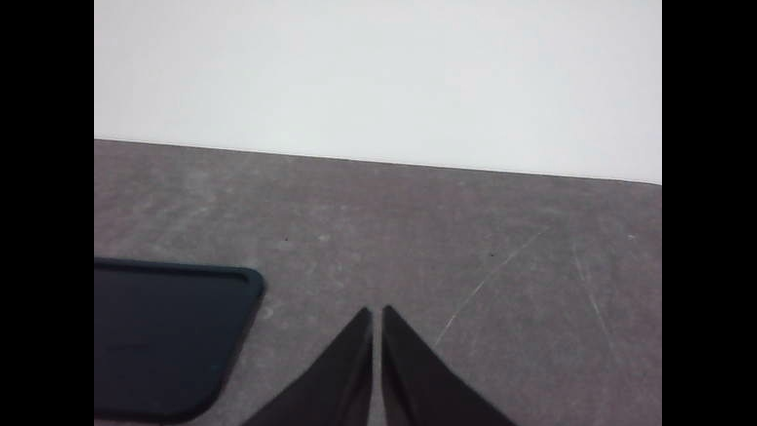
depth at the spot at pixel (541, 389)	313 mm
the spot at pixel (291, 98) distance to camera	687 mm
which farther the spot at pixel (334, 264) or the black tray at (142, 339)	the spot at pixel (334, 264)
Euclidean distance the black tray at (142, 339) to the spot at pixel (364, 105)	478 mm
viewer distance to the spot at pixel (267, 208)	542 mm
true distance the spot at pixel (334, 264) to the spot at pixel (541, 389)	216 mm
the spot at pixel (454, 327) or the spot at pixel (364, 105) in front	the spot at pixel (454, 327)
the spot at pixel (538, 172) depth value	732 mm
